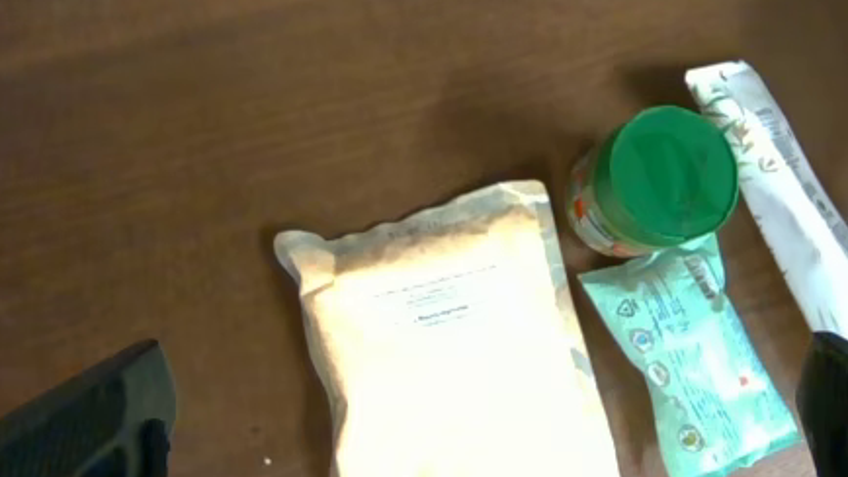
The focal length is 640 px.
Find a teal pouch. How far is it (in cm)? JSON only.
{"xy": [725, 423], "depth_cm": 32.1}
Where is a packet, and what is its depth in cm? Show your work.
Pixel: (442, 325)
Edges: (329, 393), (581, 336)
Apparent size = √((581 - 329)² + (393 - 336)²) = 258 px
Physical size ≈ 13.3 cm
Depth = focal length × physical size / apparent size = 640 × 13.3 / 258 = 33.0 cm
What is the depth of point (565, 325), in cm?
34.3
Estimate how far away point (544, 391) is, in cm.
33.1
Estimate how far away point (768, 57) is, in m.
0.424
